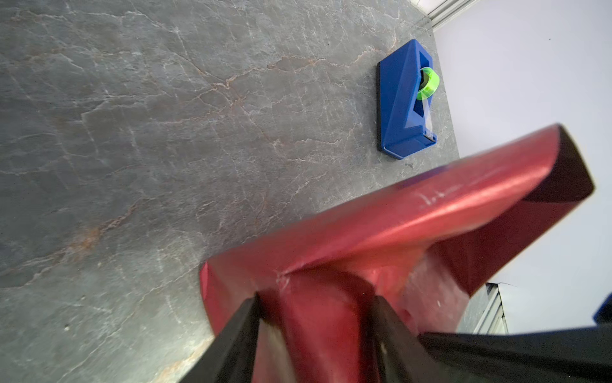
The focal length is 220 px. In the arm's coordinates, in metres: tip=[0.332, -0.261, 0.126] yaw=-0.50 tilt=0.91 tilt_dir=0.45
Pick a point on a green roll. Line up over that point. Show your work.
Green roll: at (430, 78)
Spot straight below the gripper: (308, 313)
Offset right in the picture ≈ 0.243 m
Offset up in the picture ≈ 0.243 m
Picture right, in the arm's axes = (cos(yaw), sin(yaw)) = (cos(-0.50), sin(-0.50)) = (0.878, -0.479)
Picture up, in the arm's axes = (-sin(yaw), cos(yaw)) = (0.479, 0.878)
Move = offset right × picture right + offset up × picture up = 0.243 × (0.878, -0.479) + 0.243 × (0.479, 0.878) = (0.330, 0.097) m
New position = tip + move = (0.332, -0.261) + (0.330, 0.097) = (0.662, -0.164) m
Length of the move = √(0.330² + 0.097²) = 0.344 m
Already lined up (within 0.02 m)? 0.344 ≥ 0.02, so no
